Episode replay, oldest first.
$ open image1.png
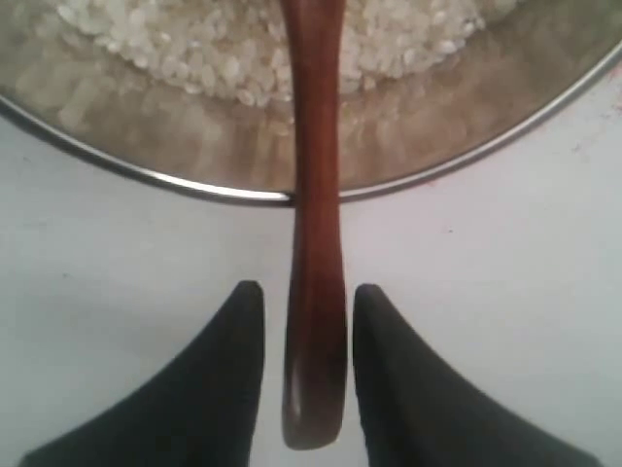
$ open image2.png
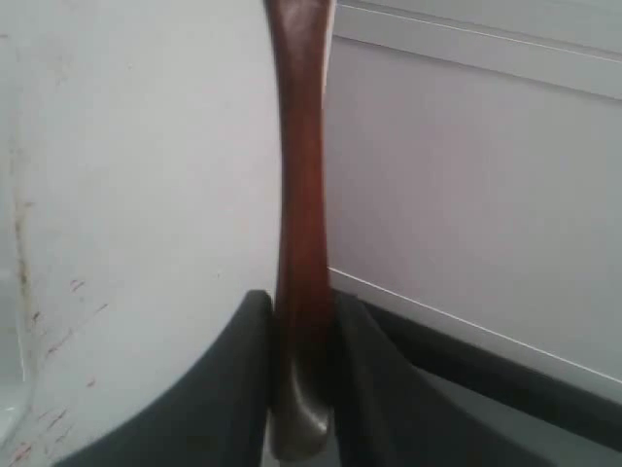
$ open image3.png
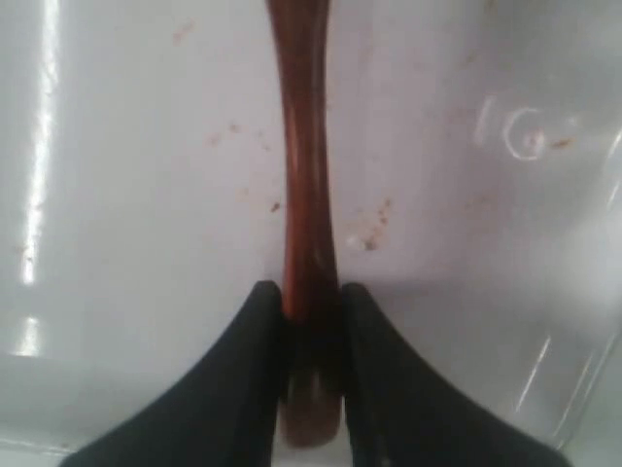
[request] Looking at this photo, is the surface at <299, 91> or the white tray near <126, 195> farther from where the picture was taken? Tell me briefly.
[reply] Farther: the white tray near <126, 195>
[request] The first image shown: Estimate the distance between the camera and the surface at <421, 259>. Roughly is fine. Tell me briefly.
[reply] Around 9 inches.
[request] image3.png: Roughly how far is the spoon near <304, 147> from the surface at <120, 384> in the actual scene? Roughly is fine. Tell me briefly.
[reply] Best guess: 3 inches.
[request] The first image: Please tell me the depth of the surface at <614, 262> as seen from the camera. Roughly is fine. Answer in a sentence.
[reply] It's about 10 inches away.
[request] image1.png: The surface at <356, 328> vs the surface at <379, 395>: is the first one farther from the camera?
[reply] yes
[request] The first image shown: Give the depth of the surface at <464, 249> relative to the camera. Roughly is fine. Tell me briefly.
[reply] Looks like 9 inches.
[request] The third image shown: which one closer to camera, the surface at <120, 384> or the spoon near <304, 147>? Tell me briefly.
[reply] Looks like the spoon near <304, 147>.
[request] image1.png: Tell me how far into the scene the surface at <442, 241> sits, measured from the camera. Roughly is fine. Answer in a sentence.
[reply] The depth is 9 inches.
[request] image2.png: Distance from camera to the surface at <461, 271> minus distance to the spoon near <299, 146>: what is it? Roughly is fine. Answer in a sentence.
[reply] I'd say 35 inches.
